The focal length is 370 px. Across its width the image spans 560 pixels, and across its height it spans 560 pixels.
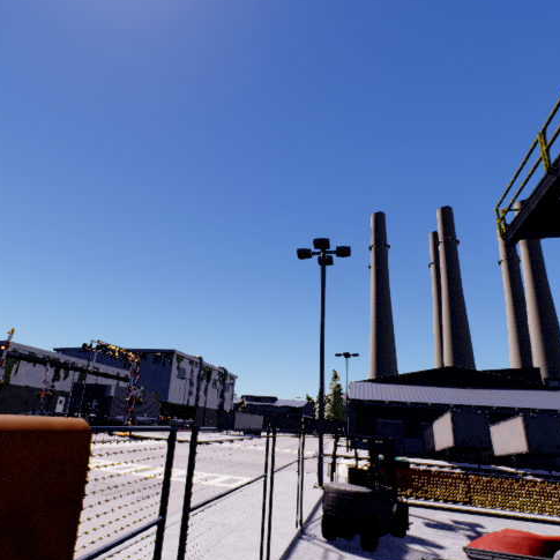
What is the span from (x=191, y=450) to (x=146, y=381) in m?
80.1

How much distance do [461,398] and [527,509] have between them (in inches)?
1190

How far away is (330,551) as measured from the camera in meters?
7.13

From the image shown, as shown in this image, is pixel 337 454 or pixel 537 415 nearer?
pixel 537 415

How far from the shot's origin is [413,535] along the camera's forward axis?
8907mm

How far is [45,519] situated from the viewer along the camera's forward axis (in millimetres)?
1411

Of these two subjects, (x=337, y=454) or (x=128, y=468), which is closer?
(x=128, y=468)

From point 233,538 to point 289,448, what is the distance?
115 feet

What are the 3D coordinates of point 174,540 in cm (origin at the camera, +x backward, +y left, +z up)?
(-639, 197, -489)

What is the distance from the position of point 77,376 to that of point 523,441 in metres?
63.6

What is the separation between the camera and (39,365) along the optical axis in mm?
54617

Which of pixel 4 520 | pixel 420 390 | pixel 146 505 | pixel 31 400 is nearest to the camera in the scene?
pixel 4 520

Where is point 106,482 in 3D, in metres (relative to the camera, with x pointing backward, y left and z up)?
(-12.54, 6.37, -7.45)

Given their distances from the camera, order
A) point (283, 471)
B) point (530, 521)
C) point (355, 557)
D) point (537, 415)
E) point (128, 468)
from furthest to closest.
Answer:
point (537, 415) → point (283, 471) → point (128, 468) → point (530, 521) → point (355, 557)

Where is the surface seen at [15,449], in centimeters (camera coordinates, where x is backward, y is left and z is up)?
(-131, 103, -66)

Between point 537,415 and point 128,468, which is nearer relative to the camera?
point 128,468

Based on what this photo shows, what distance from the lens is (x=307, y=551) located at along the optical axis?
699 centimetres

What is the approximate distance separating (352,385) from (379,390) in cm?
357

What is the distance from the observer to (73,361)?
60.7 meters

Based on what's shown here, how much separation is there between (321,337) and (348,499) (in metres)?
8.53

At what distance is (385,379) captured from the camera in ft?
153

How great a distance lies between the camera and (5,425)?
1.30 m

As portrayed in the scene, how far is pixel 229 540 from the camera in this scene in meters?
6.70
